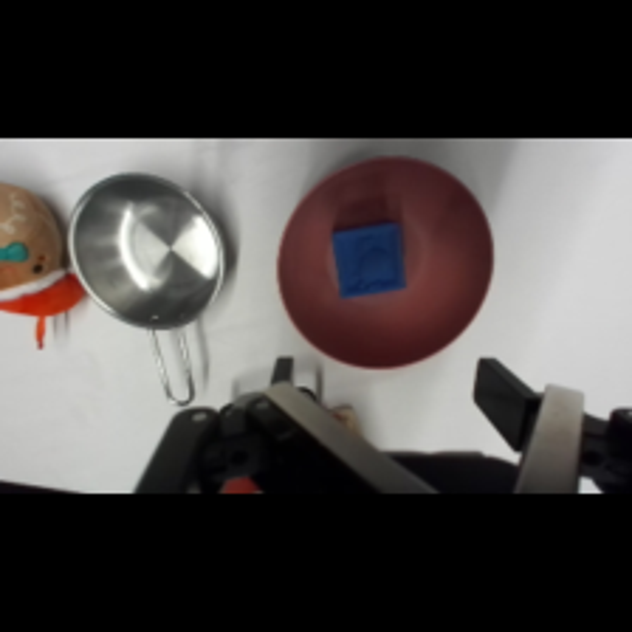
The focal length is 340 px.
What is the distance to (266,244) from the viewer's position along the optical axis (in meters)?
0.33

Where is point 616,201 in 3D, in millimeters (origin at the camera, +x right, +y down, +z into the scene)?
(273, -109, 311)

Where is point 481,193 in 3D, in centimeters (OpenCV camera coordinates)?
(14.9, -11.6, 31.1)

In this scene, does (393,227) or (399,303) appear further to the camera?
(399,303)

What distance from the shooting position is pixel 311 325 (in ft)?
1.00

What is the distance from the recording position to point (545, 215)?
0.32m

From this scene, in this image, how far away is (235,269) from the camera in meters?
0.34

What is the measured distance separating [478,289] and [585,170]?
149mm

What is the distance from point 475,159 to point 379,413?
27.2 cm

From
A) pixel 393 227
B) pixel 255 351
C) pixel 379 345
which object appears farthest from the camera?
pixel 255 351

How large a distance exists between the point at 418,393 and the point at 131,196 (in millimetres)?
345

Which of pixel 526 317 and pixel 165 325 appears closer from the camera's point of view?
pixel 165 325

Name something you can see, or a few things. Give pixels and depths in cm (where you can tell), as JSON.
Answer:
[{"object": "blue cube", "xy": [368, 260], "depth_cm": 29.7}, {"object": "wire handle", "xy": [179, 402]}, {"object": "pink bowl", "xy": [444, 303], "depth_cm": 31.4}]

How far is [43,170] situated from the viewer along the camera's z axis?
0.31 m

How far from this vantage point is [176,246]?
1.088 ft

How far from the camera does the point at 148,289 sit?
1.121 ft

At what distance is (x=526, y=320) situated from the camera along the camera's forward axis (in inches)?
13.73

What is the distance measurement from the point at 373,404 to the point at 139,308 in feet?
0.86
